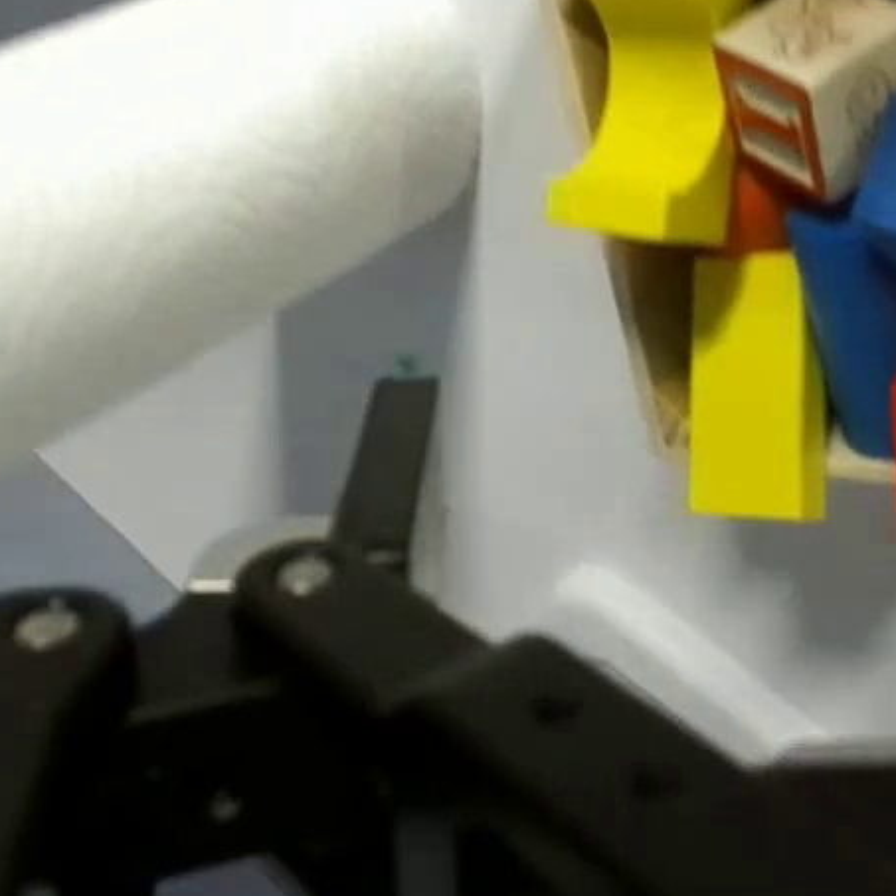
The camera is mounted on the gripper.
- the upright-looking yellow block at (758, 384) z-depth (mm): 331
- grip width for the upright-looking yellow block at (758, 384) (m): 0.031
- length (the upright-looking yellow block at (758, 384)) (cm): 6.1
